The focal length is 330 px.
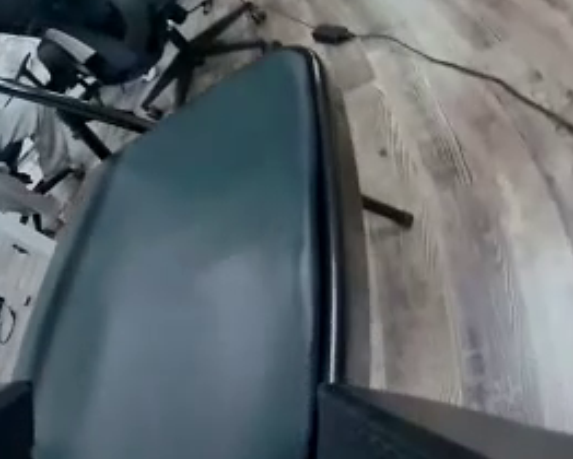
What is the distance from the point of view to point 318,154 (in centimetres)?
20.0

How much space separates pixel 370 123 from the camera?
0.75 m

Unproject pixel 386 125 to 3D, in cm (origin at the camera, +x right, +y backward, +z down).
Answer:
(21.8, -72.3, -21.6)

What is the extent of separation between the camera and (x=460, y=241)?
0.54 m

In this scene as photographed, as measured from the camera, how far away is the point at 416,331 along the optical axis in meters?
0.51

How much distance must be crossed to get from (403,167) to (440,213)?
122mm

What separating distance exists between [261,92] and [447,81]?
0.60 meters

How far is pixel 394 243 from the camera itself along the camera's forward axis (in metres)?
0.59

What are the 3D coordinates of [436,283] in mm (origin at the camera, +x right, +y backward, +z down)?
(235, -531, 81)

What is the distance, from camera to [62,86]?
1717 mm

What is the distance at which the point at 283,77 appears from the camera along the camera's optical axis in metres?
0.25

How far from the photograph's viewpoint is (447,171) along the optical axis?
1.996 feet

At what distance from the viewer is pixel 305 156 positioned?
201mm

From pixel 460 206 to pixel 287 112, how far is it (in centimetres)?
44.9

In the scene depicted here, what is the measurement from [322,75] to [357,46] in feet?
2.54

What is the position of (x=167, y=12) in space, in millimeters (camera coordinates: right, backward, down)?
(-304, -820, -646)

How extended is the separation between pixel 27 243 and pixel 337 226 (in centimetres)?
89.9
